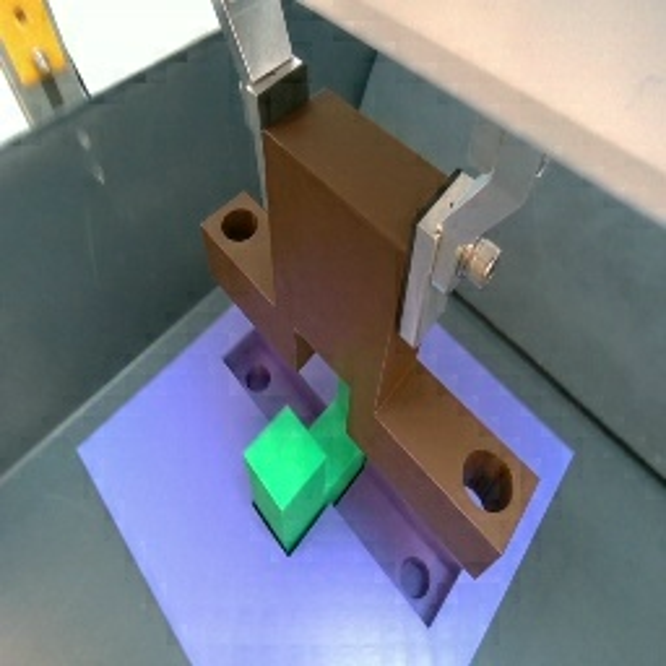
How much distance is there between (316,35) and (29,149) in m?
0.237

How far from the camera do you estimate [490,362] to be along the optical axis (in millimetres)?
362

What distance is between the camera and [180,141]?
318 millimetres

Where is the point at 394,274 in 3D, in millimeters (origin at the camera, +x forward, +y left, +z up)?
(118, -20, 13)

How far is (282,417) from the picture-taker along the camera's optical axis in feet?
0.697

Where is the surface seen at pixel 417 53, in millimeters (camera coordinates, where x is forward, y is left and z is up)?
(77, -17, 40)

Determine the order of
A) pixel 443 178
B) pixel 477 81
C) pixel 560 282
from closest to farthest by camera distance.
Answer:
1. pixel 477 81
2. pixel 443 178
3. pixel 560 282

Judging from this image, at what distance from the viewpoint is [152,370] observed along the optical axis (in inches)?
13.55

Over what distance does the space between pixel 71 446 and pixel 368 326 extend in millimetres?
281

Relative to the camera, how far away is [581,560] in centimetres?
29.0

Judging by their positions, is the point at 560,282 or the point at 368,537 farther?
the point at 560,282

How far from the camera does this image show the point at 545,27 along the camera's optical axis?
0.199 ft

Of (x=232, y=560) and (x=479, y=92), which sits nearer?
(x=479, y=92)

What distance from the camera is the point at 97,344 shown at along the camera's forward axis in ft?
1.055

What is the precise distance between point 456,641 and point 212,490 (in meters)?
0.153

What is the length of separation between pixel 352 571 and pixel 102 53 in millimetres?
343

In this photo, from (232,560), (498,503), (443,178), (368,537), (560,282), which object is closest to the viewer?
(443,178)

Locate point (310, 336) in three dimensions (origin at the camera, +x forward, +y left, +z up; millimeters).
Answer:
(178, 6, -2)

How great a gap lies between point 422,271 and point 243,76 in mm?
76

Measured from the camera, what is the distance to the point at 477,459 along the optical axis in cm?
16.6

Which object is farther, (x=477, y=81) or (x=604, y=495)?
(x=604, y=495)

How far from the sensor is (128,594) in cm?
26.9

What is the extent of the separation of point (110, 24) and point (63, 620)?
0.328 m
